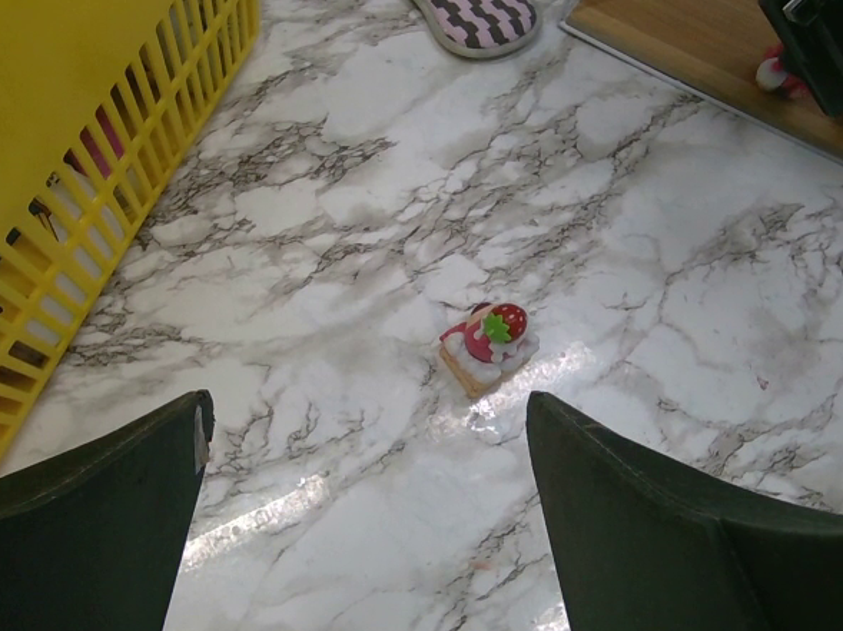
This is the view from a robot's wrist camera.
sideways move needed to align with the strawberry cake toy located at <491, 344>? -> Right 6.1 centimetres.
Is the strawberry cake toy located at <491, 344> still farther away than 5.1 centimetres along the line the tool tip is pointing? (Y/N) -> Y.
